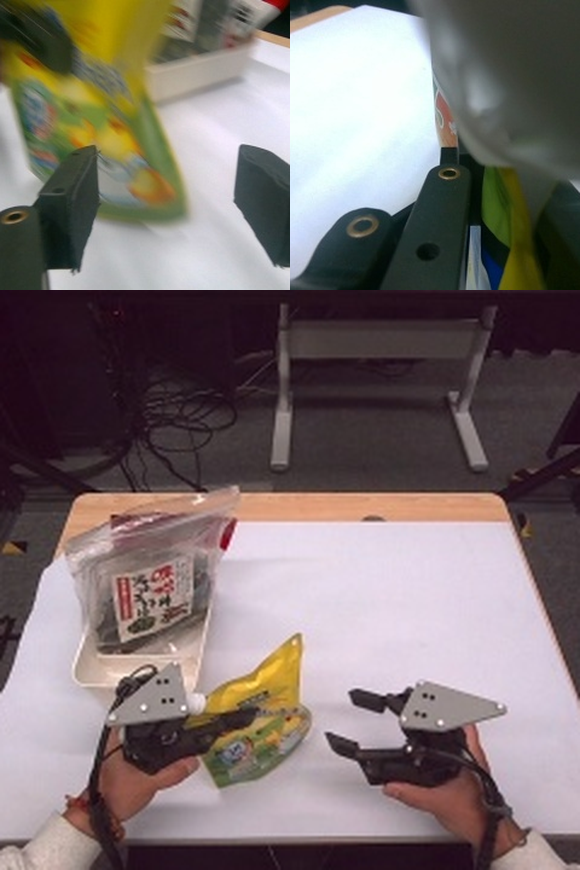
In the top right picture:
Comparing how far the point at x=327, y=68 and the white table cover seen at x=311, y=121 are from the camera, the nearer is the white table cover seen at x=311, y=121.
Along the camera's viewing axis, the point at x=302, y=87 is 34.9 centimeters out.
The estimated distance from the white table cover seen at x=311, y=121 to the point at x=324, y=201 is 11.3 centimeters.
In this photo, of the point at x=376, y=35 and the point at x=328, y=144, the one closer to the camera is the point at x=328, y=144.
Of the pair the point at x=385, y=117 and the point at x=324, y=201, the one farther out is the point at x=385, y=117.
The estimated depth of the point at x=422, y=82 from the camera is 36.0 centimeters.
